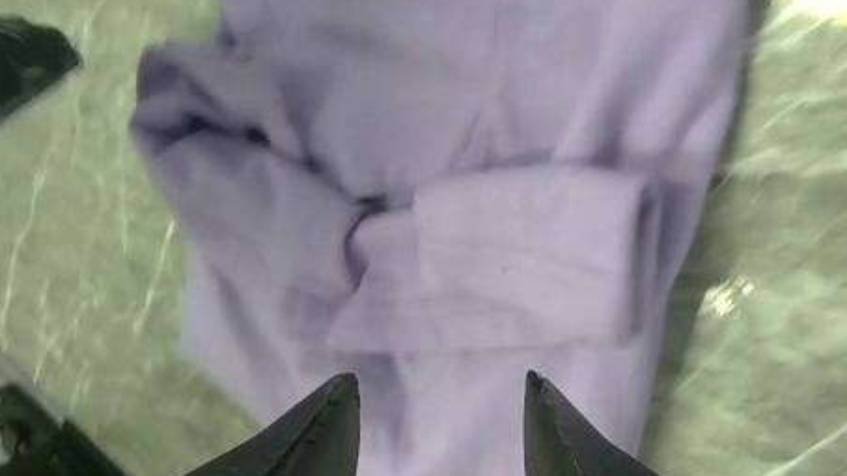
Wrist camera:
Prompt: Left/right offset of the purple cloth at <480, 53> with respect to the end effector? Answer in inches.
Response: right by 0.4 inches

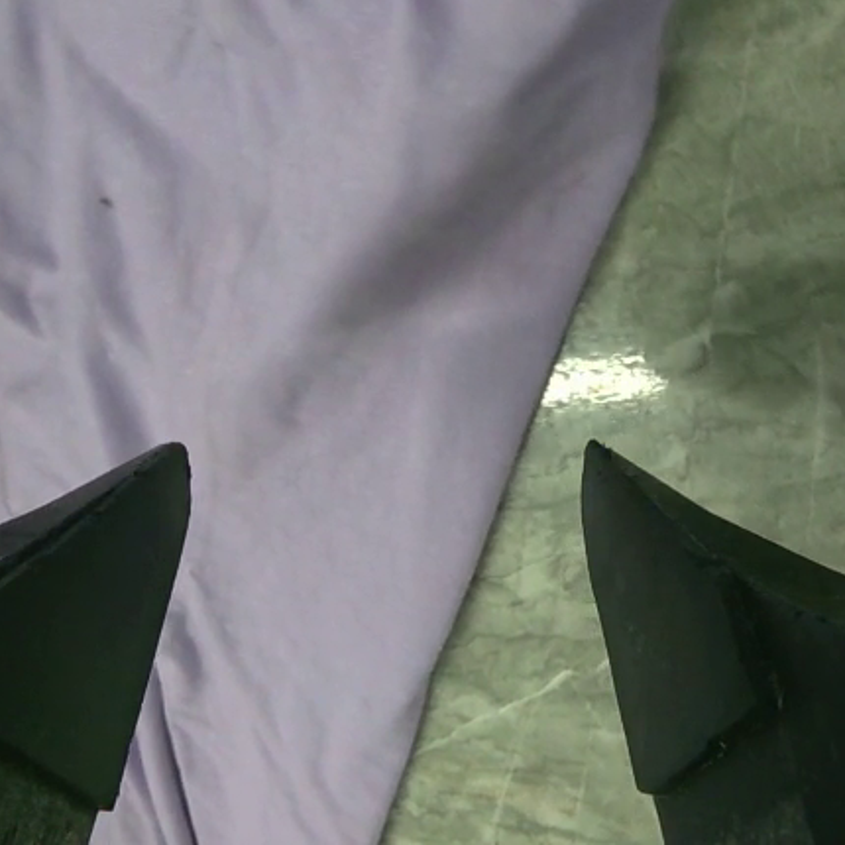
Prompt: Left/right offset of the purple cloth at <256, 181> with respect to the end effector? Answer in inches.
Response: left by 1.3 inches

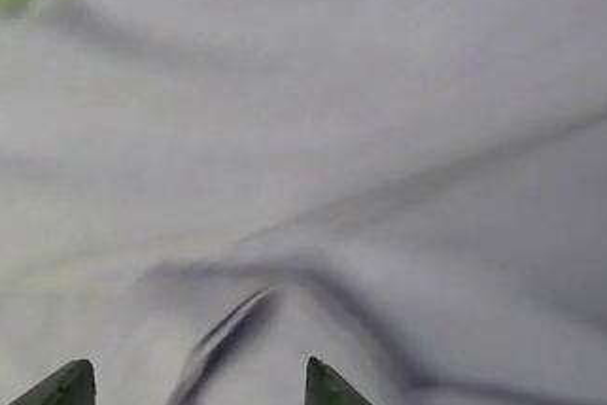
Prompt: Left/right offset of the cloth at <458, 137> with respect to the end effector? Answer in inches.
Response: right by 2.3 inches

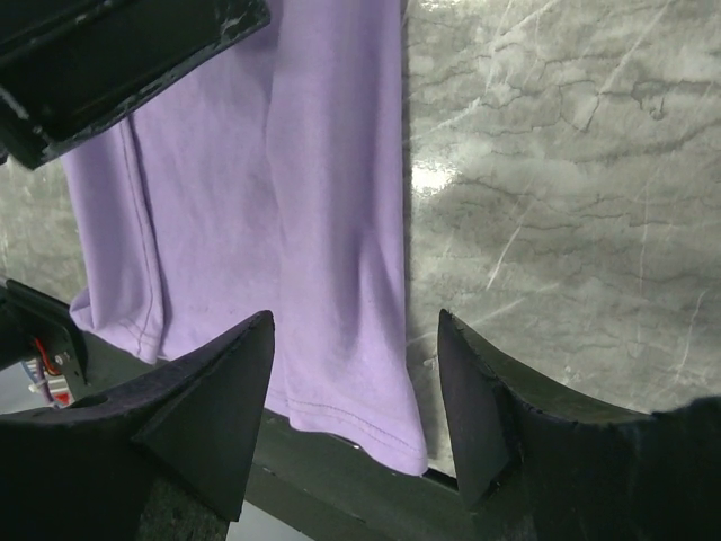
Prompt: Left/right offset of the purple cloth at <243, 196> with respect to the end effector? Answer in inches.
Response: left by 2.5 inches

